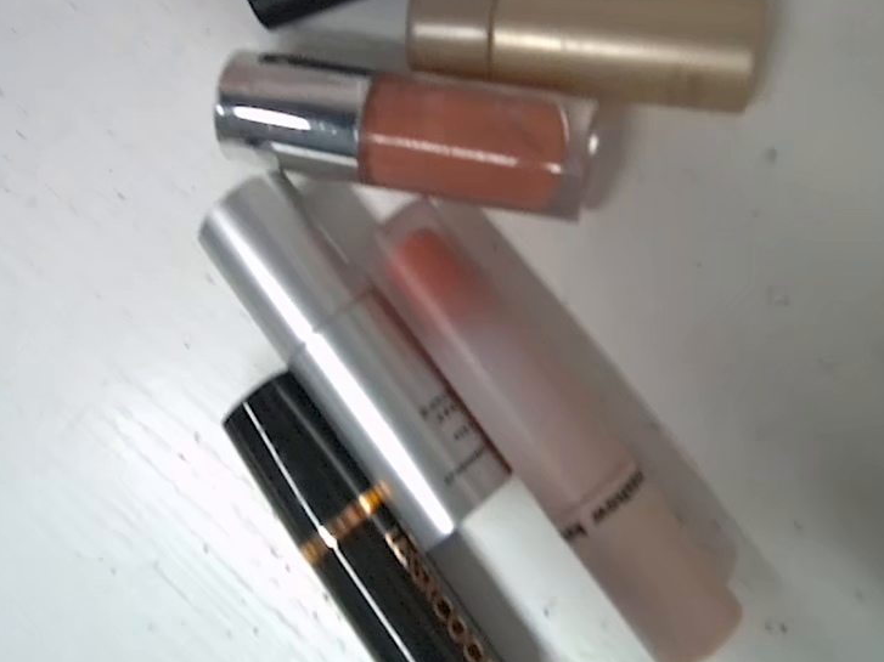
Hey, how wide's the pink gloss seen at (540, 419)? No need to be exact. 2 cm
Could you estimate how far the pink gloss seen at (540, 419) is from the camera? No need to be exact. 15 cm
